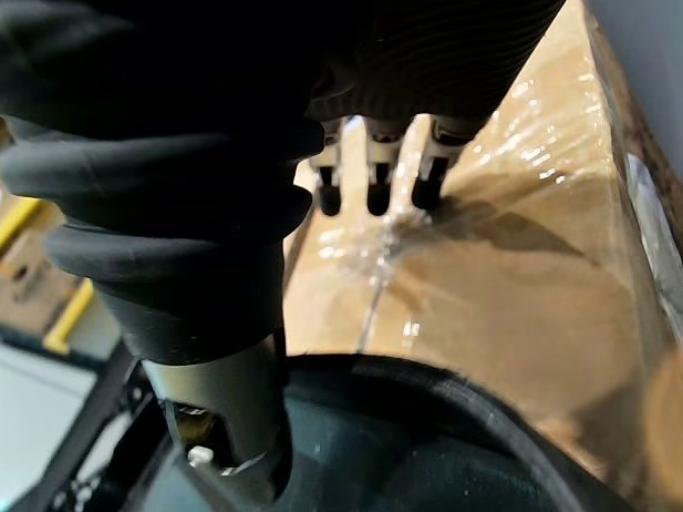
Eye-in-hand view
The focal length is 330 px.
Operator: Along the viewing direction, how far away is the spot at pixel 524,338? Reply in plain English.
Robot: 4.8in or so.
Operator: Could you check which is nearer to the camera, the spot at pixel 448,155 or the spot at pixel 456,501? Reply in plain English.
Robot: the spot at pixel 456,501
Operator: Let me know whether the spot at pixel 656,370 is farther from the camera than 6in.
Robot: no
